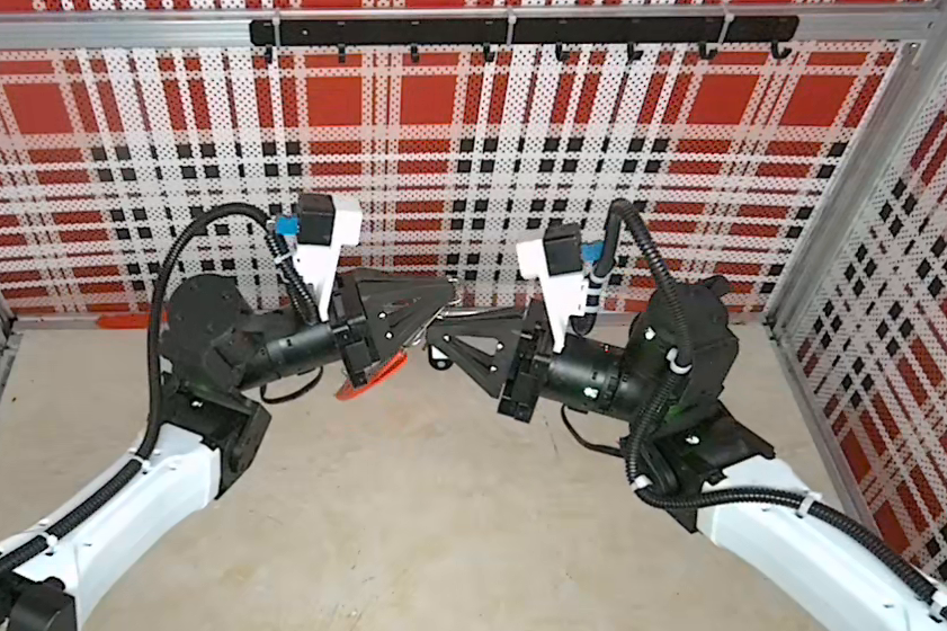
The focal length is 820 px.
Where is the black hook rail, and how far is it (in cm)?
(631, 32), 91.7 cm
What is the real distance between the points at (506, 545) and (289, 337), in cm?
47.7
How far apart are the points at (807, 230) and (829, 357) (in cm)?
18.2
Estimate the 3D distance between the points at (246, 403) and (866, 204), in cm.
90.3
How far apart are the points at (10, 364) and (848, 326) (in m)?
1.186
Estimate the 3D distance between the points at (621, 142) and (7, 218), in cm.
84.2
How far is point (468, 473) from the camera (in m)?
1.057
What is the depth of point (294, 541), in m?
0.999
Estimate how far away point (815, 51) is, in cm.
96.3
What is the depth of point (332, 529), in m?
1.018
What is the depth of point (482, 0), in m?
0.923
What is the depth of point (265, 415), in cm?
67.4
